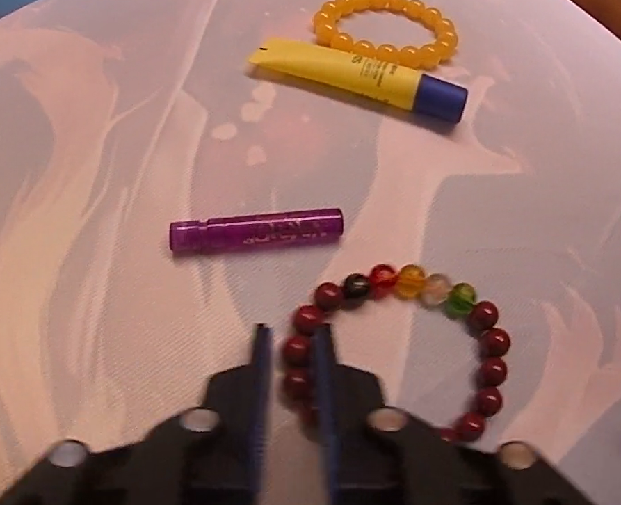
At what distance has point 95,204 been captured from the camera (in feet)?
0.491

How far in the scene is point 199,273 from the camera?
140mm

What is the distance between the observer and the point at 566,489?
58 millimetres

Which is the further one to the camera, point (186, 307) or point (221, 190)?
point (221, 190)

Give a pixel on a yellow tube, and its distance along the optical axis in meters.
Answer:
(352,78), 0.172 meters

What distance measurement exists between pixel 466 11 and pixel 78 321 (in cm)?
27.4

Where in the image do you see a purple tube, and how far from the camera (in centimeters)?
[259, 231], 14.2 centimeters

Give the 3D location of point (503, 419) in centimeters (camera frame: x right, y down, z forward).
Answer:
(6.4, 5.6, 12.3)

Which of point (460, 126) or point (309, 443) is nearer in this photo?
point (309, 443)

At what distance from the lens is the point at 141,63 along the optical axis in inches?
7.37

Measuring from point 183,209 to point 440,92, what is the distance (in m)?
0.116

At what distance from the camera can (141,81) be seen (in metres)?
0.181

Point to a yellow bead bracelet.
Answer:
[387,29]

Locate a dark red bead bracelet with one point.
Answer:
(488, 356)

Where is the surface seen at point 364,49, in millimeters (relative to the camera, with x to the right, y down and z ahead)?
(26, -97, 187)

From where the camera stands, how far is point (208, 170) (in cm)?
16.0

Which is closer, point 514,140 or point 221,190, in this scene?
point 221,190

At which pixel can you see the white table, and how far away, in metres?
[19, 196], 0.149 metres

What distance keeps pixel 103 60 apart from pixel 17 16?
11.8 centimetres

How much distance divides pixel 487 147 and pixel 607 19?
273 mm

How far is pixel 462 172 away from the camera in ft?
0.550

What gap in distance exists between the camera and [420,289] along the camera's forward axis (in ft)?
0.458
